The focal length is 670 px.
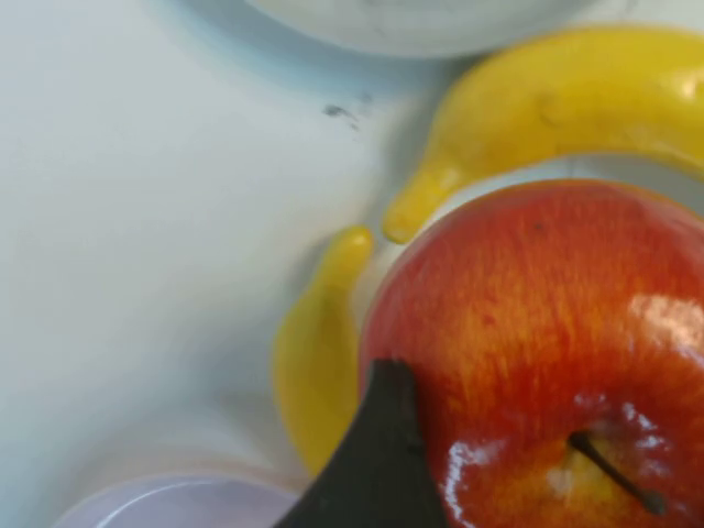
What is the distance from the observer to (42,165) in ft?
0.826

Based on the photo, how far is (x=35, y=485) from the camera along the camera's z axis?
11.37 inches

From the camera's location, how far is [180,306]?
0.258 meters

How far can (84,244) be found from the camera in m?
0.258

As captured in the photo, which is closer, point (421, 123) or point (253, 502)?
point (421, 123)

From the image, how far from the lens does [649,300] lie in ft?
0.318

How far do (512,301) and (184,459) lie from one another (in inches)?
8.08

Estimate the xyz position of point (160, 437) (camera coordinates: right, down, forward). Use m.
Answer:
(-0.076, 0.064, 0.272)

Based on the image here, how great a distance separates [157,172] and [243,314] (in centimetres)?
6.1

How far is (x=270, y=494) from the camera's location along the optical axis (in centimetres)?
27.0

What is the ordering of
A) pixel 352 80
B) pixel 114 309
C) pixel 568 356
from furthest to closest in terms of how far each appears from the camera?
pixel 114 309
pixel 352 80
pixel 568 356

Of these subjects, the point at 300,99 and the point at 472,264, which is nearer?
the point at 472,264

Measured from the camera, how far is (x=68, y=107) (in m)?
0.244

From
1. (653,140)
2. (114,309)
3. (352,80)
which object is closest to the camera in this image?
(653,140)

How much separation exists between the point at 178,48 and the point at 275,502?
6.94 inches

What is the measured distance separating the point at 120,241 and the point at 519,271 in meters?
0.190

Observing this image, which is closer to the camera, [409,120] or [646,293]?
[646,293]

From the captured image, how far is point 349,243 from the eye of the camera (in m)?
0.221

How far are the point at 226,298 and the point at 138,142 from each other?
2.57 inches

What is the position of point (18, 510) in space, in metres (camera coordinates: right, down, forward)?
(-0.144, 0.102, 0.294)

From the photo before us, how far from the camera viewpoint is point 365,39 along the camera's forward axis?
0.715 ft

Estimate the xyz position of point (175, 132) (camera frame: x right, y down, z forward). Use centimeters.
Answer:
(-6.2, -5.2, 24.0)
